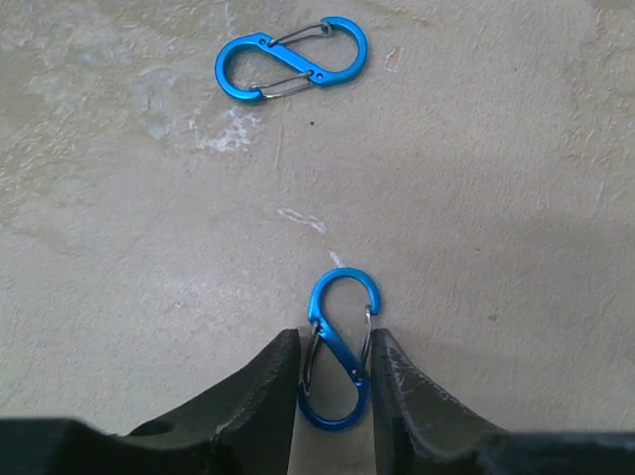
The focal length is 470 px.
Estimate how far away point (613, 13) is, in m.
0.162
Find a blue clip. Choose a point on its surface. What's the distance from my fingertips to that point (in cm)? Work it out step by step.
Where the fingertips would meet: pixel (335, 340), depth ~ 14.8 cm
Blue clip: pixel (316, 77), depth ~ 15.5 cm
Forward = object depth - fingertip depth = 15.5 - 14.8 = 0.7 cm
Right of the fingertips ~ -0.7 cm
Down from the fingertips ~ -8.6 cm
Distance = sqrt(forward**2 + right**2 + down**2) = sqrt(0.7**2 + (-0.7)**2 + (-8.6)**2) = 8.7 cm
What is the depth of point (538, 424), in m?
0.150
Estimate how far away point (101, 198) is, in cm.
15.7
